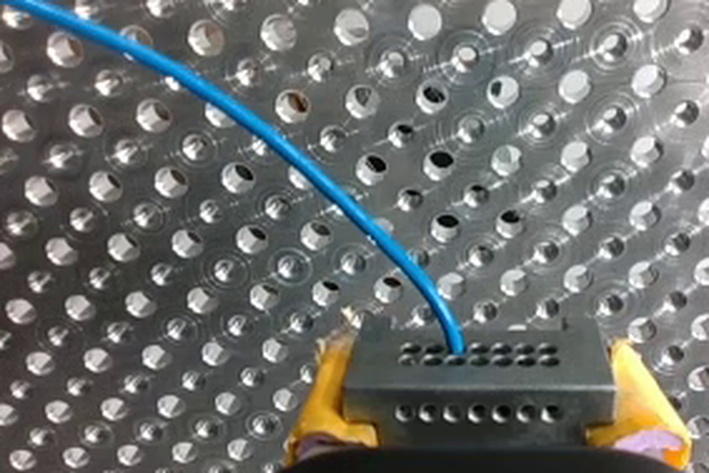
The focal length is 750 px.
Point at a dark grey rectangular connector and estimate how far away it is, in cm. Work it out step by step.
Pixel: (524, 391)
Opposite edges: (346, 384), (612, 384)
Size in the image = 612 - 346 = 266 px
Physical size ≈ 4.0 cm
Distance = focal length × physical size / size in the image = 750 × 4.0 / 266 = 11.3 cm
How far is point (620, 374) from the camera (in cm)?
12.4
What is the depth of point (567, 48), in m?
0.206
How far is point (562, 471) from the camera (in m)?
0.081
